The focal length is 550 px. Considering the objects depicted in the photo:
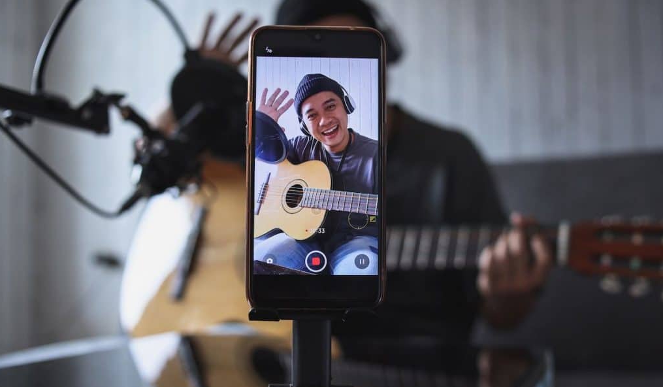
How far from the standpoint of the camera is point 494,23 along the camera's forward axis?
1.49 m

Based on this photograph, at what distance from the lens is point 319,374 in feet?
0.81

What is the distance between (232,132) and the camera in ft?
1.74

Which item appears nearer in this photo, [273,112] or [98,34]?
[273,112]

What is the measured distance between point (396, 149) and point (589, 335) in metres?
0.59

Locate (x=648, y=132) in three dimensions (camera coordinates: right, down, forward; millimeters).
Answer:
(728, -140, 1271)

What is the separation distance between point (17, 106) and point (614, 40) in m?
1.35

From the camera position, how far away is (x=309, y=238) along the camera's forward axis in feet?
0.84

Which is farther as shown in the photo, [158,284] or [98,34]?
[98,34]

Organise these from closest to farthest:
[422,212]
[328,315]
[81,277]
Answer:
[328,315] < [422,212] < [81,277]

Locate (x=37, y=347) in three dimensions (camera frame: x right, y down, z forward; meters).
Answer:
(-1.06, 0.56, 2.00)

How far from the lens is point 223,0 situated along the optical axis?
1908 mm

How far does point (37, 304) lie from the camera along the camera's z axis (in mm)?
2054

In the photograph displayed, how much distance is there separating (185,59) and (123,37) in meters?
1.76

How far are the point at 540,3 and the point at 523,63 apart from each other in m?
0.16

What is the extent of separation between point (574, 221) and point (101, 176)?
162cm

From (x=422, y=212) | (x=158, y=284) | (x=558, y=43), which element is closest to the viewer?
(x=158, y=284)

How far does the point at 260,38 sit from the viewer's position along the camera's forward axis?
263mm

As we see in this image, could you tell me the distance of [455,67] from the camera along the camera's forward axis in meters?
1.54

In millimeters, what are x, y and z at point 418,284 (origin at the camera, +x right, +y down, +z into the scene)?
(166, 174, 1061)

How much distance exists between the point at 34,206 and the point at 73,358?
1812 millimetres

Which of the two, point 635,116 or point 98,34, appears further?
point 98,34

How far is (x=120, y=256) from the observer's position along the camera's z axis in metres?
2.00
